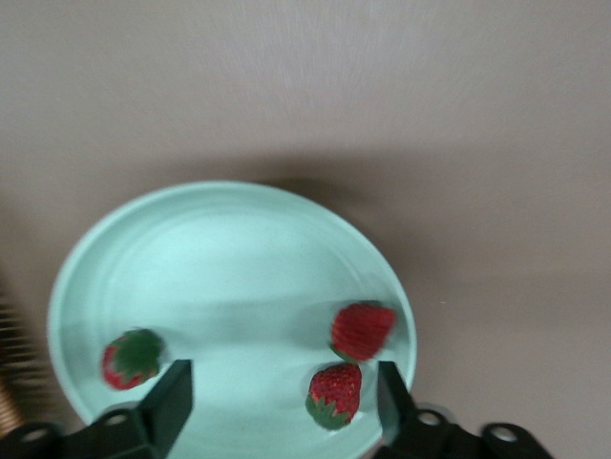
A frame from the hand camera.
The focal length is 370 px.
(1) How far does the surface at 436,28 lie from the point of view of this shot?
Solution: Depth: 6.8 inches.
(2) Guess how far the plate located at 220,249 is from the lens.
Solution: The plate located at 220,249 sits about 8.0 inches away.
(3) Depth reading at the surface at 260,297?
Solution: It's 8.4 inches away.
